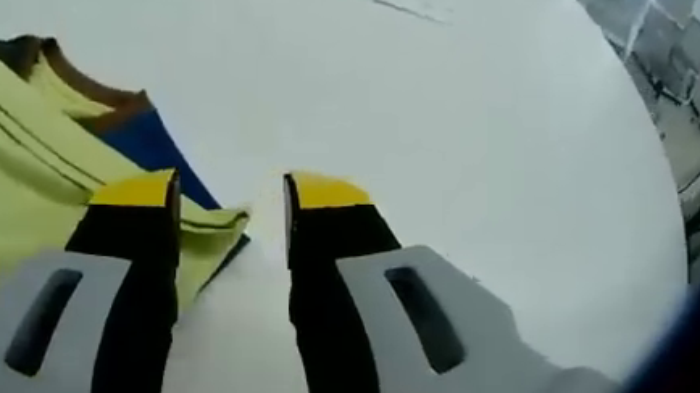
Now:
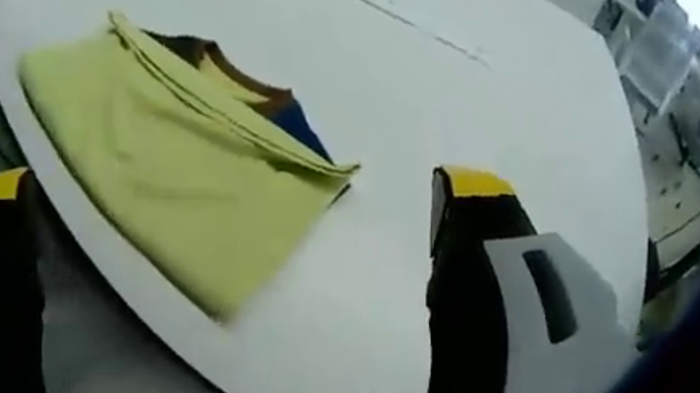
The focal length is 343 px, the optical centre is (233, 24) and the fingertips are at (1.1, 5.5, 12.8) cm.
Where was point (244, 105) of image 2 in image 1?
[71, 121]
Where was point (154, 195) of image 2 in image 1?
out of view
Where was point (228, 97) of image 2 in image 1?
[55, 112]
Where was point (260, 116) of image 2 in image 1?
[94, 135]
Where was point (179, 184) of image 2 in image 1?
out of view
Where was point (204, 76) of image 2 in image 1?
[32, 86]
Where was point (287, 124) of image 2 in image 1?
[129, 144]
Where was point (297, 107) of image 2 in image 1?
[153, 115]
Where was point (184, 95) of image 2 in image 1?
out of view
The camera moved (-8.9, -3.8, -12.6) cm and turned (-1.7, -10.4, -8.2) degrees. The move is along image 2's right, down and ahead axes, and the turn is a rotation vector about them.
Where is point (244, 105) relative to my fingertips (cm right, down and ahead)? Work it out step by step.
Match in image 1: (71, 121)
Lens distortion: too large to triangulate
Depth by eye ≈ 35.4 cm
Right of the camera = (x - centre x) · depth / focal length = (244 - 233) · 35.4 / 343 = 1.1 cm
Down from the camera = (y - centre y) · depth / focal length = (105 - 24) · 35.4 / 343 = 8.4 cm
From the fingertips = (right, down, depth) - fingertips = (1.1, 8.4, 35.4) - (1.1, 5.5, 12.8) = (0.0, 2.9, 22.6) cm
Between the fingers? no
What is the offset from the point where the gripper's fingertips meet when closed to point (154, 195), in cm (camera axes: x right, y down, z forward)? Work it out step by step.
Match in image 1: out of view, so can't triangulate
Depth by eye ≈ 26.6 cm
Right of the camera ≈ -6.9 cm
Down from the camera ≈ 14.9 cm
From the fingertips = (right, down, depth) - fingertips = (-6.9, 14.9, 26.6) - (1.1, 5.5, 12.8) = (-8.0, 9.4, 13.8) cm
Between the fingers? no
